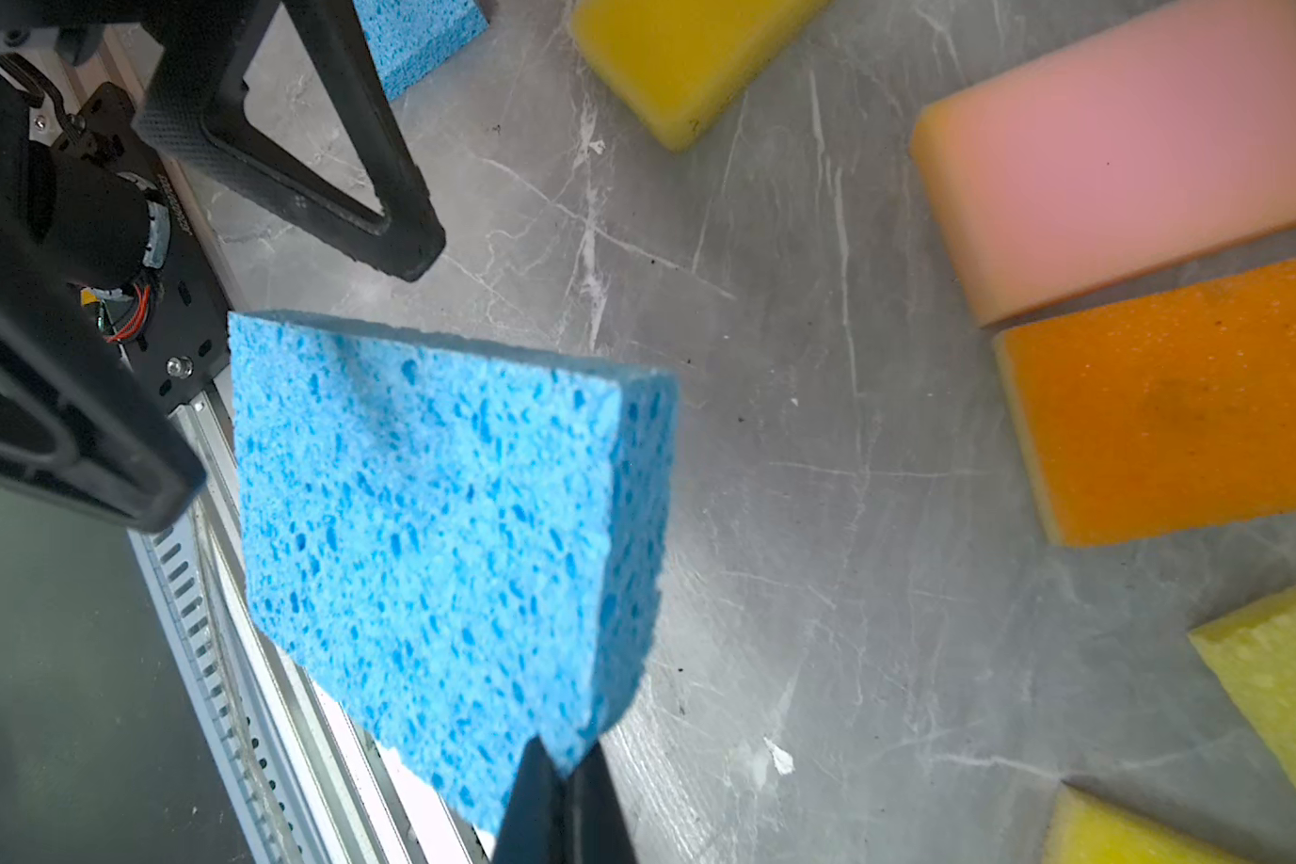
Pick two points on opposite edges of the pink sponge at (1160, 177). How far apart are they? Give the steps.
True span ~ 7.1 cm
Edges: (1103, 32), (1192, 257)
Apparent span = sqrt((1192 - 1103)**2 + (257 - 32)**2) = 242 px
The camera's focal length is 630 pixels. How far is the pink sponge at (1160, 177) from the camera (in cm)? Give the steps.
Depth = focal length * true span / apparent span = 630 * 7.1 / 242 = 18.5 cm
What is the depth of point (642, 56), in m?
0.254
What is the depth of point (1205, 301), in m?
0.190
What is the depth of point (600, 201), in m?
0.284
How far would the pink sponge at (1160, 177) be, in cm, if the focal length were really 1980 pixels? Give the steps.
Depth = focal length * true span / apparent span = 1980 * 7.1 / 242 = 58.1 cm
